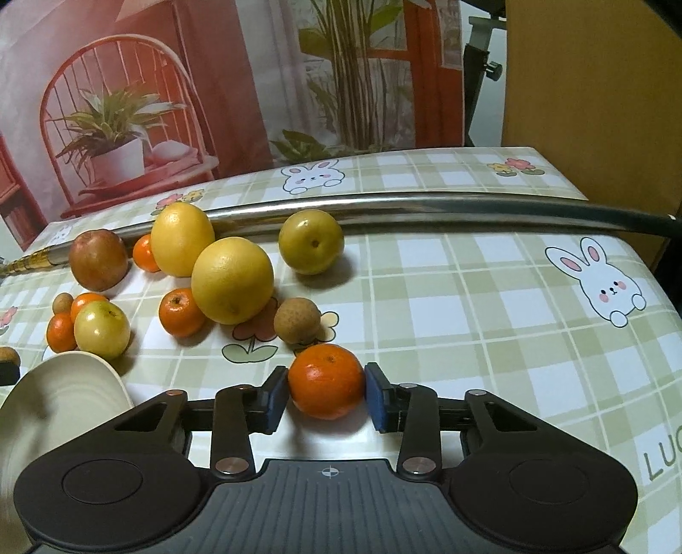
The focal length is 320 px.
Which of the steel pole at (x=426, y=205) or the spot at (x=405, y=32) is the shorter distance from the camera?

the steel pole at (x=426, y=205)

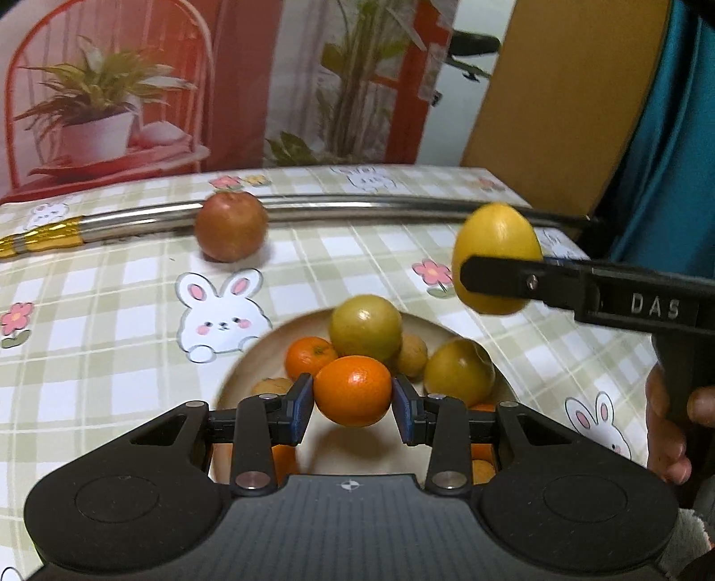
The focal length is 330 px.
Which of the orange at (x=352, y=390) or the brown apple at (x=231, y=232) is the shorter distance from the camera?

the orange

